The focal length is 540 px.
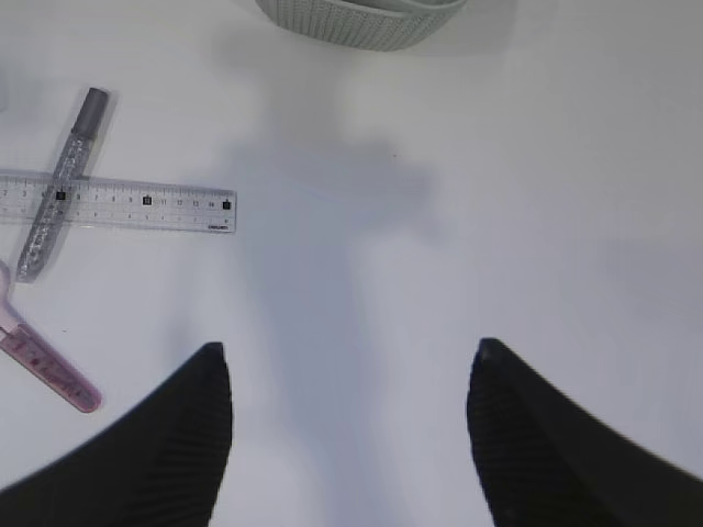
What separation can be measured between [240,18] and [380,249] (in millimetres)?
192

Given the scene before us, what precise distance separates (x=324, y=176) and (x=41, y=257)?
0.189m

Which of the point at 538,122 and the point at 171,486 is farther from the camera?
the point at 538,122

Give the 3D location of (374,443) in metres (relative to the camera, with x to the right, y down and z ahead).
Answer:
(0.014, 0.138, 0.373)

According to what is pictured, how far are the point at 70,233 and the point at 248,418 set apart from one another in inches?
6.58

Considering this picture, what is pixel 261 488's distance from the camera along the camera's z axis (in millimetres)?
357

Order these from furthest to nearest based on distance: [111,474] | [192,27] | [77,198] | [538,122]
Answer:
[538,122] > [192,27] > [77,198] > [111,474]

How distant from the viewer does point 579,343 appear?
406mm

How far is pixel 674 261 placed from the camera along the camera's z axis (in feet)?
1.398

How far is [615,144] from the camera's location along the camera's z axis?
16.81 inches

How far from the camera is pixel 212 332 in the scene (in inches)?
14.20

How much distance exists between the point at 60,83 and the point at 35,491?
1.172 ft

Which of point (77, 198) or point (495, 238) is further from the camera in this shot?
point (495, 238)

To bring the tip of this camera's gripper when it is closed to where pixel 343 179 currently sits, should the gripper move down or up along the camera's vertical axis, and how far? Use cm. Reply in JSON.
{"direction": "up", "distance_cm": 7.1}

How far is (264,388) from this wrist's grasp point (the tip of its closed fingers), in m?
0.260

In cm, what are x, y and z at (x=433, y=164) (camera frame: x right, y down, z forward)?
(5.9, -5.9, 40.0)

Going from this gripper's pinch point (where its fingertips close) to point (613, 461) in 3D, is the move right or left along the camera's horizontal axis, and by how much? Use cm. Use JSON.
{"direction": "right", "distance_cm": 3.6}

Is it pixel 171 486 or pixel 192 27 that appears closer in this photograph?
pixel 171 486

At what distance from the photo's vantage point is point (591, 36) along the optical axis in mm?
433

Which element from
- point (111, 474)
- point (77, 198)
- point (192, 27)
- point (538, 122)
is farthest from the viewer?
point (538, 122)

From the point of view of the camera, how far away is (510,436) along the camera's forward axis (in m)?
0.095

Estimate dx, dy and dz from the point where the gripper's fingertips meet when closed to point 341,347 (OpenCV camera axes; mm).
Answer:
(-8, 47, 254)

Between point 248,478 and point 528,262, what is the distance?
0.817ft

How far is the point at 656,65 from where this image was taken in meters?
0.440

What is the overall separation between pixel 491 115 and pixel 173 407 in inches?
14.63

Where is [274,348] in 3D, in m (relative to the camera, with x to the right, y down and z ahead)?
(-0.054, 0.072, 0.367)

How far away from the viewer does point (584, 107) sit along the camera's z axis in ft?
1.397
